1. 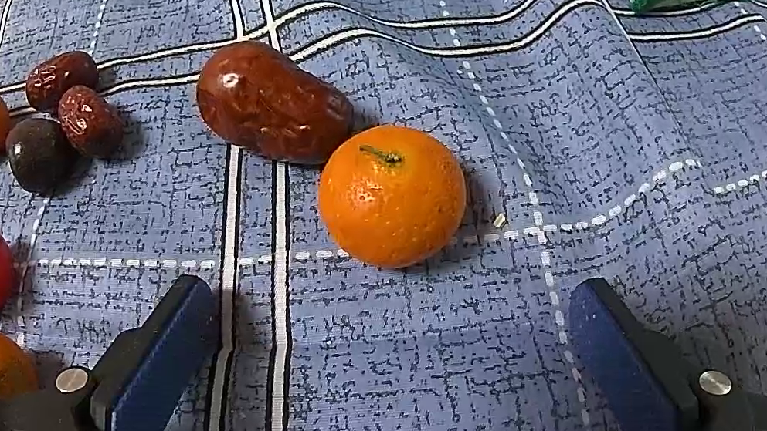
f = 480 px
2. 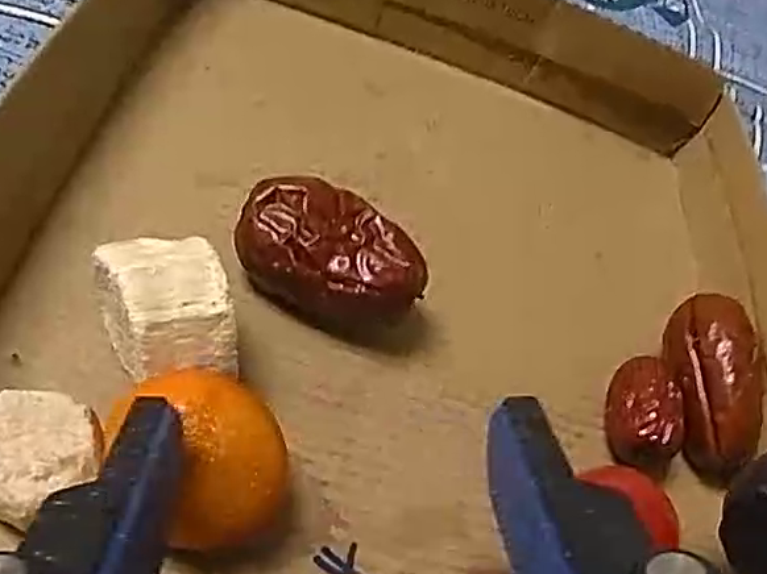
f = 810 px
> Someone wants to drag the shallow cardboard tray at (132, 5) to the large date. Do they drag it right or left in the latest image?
right
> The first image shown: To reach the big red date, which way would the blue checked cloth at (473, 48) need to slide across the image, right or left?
left
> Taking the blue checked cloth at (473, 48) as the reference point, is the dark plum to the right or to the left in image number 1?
left
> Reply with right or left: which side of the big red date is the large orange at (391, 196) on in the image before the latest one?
right
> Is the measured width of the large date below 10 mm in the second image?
no
